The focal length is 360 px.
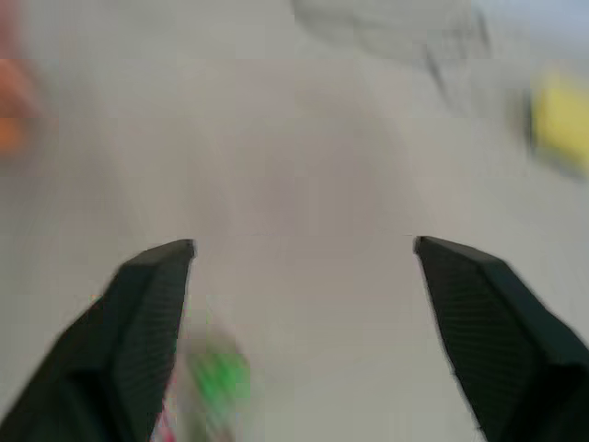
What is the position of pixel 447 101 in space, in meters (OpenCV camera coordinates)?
(0.140, -0.101, 0.308)

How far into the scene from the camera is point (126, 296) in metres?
0.066

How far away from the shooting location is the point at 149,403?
0.222 ft

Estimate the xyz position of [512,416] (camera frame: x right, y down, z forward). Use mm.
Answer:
(40, 36, 63)

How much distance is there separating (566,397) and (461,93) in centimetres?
31.7

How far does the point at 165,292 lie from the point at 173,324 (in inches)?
0.41

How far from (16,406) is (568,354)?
0.088 meters

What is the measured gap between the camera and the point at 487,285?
0.225 feet

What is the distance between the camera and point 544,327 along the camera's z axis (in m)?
0.060

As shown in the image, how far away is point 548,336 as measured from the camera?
59 millimetres

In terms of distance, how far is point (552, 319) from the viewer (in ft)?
0.202

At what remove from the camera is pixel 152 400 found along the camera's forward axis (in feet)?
0.226

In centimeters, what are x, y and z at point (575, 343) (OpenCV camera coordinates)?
(4.7, 2.1, 5.8)

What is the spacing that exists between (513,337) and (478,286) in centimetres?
1.2

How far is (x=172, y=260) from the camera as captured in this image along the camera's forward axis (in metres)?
0.082

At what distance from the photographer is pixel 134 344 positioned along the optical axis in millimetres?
62

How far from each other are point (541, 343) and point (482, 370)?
0.015 m
